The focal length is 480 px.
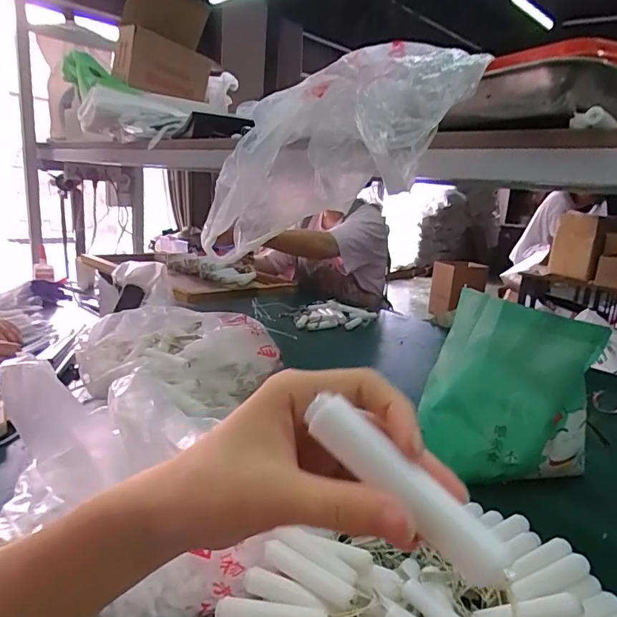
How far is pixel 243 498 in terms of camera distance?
19.1 cm

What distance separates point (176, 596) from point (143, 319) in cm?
47.4

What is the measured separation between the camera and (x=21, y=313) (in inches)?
44.54

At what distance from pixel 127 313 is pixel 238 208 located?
1.046ft

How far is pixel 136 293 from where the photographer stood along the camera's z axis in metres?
1.027

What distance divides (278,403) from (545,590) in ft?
1.138

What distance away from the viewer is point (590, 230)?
2157mm

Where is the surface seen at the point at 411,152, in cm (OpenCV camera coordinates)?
(9.5, -14.5, 44.2)

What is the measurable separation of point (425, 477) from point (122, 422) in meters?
0.232

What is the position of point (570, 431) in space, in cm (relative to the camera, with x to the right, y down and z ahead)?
(32.7, 15.3, 59.4)

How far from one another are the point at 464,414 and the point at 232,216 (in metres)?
0.391

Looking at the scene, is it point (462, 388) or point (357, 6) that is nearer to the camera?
point (462, 388)

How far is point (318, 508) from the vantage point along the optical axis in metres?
0.181

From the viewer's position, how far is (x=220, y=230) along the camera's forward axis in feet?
1.993

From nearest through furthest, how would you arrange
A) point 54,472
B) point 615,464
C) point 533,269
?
point 54,472 < point 615,464 < point 533,269

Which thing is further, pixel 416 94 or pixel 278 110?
pixel 278 110

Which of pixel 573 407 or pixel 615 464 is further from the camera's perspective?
pixel 615 464

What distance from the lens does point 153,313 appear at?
0.801 m

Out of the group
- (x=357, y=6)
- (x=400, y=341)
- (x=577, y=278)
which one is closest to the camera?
(x=357, y=6)

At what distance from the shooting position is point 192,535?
0.669 feet

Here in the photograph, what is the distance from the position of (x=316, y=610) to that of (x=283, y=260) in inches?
57.46

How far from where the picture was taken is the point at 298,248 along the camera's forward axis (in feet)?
4.440

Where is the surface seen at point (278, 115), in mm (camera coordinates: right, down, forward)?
(-37, -232, 573)
